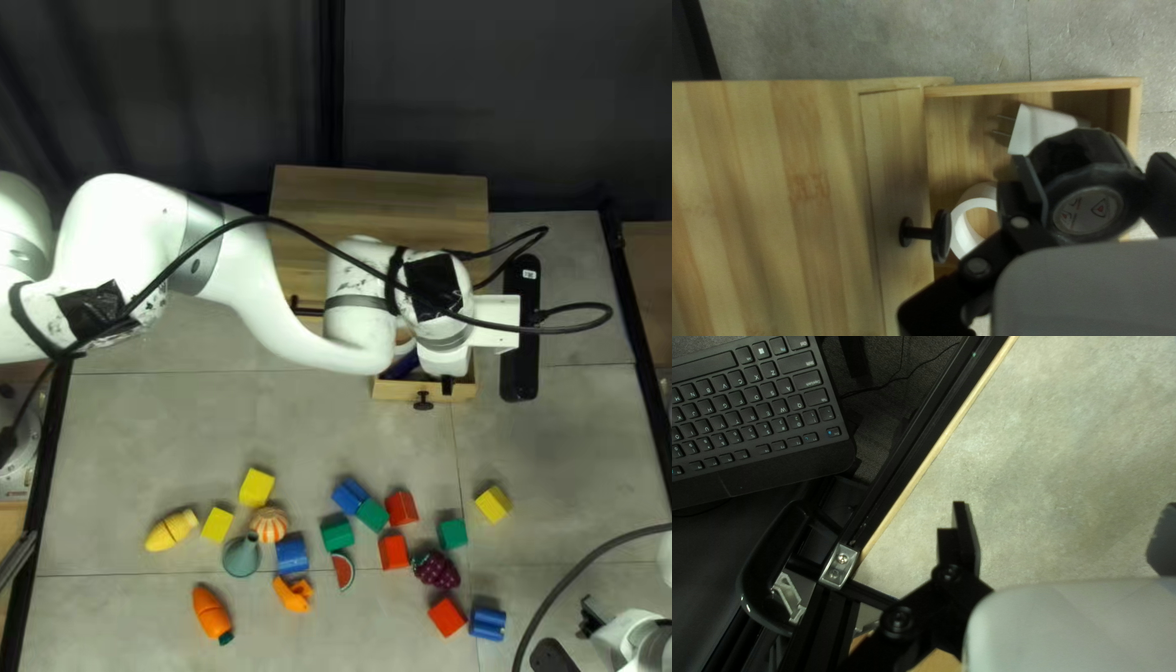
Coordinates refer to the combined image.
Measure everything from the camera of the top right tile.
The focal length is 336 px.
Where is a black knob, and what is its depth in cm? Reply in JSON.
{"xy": [941, 235], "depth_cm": 18.0}
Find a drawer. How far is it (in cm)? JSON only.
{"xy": [1134, 115], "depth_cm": 19.8}
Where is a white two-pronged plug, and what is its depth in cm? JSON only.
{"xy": [1038, 127], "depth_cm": 26.1}
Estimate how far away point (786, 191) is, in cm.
15.2
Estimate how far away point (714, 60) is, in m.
0.337
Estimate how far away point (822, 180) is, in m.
0.148
